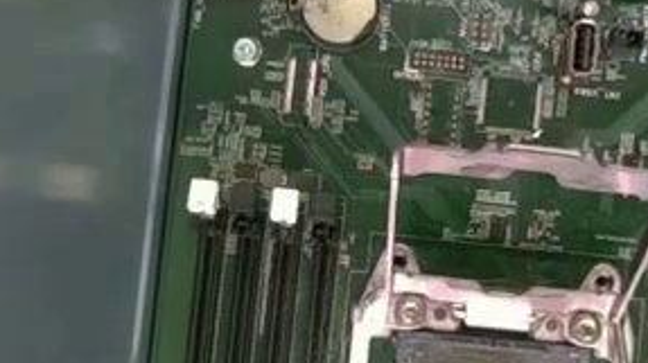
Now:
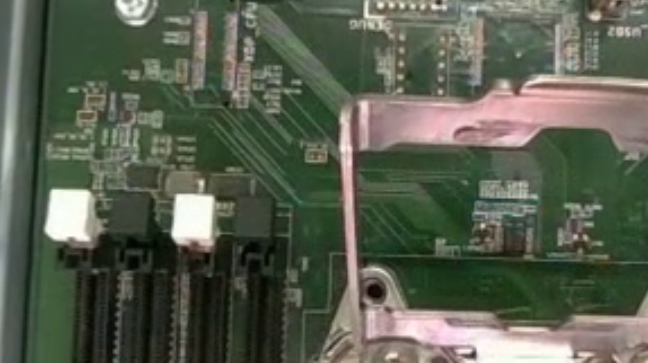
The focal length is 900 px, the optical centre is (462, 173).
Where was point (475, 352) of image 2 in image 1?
[465, 307]
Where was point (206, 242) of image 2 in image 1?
[291, 221]
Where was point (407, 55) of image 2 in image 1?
[432, 98]
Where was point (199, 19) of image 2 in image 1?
[290, 64]
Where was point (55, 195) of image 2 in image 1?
[194, 182]
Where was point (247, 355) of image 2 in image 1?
[309, 297]
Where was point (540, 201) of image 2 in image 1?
[518, 207]
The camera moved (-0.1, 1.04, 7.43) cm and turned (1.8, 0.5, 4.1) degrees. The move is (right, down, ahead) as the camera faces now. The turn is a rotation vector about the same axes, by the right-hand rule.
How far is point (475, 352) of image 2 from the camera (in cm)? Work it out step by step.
Same point in image 1: (465, 307)
Lens distortion: small
Without the rotation = (465, 307) rotated by (-1.8, -0.5, -4.1) degrees = (468, 336)
Shift in y = 336 − 352 = -16 px
Pixels from centre = 336 − 173 = 163 px
Depth = (focal length × move down − pixels from centre × move ahead) / shift = (900 × 1.04 − 163 × 7.43) / (-16) = (936 − 1211.09) / (-16) = -275.09 / (-16) = 17.2 cm
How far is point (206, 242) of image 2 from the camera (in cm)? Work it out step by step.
Same point in image 1: (291, 221)
Lens distortion: small
Without the rotation = (291, 221) rotated by (-1.8, -0.5, -4.1) degrees = (287, 262)
Shift in x = 287 − 206 = 81 px
Pixels from centre = 287 − 462 = -175 px
Depth = (focal length × move right − pixels from centre × move ahead) / shift = (900 × (-0.1) − (-175) × 7.43) / 81 = (-90 − (-1300.25)) / 81 = 1210.25 / 81 = 14.9 cm
